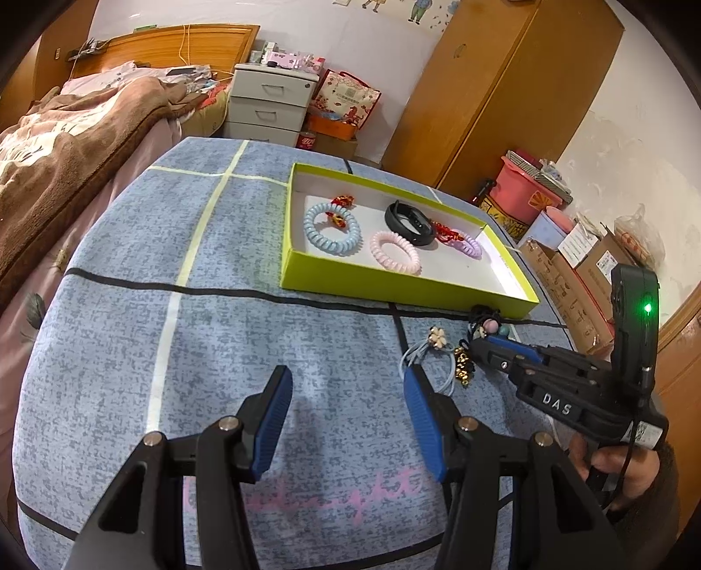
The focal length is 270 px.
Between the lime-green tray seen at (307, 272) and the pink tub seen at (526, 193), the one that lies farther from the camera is the pink tub.
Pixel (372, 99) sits 124.5 centimetres from the camera.
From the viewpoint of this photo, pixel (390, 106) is 141.4 centimetres away.
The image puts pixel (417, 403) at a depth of 9.8 centimetres.
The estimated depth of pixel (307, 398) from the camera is 13.9 centimetres.
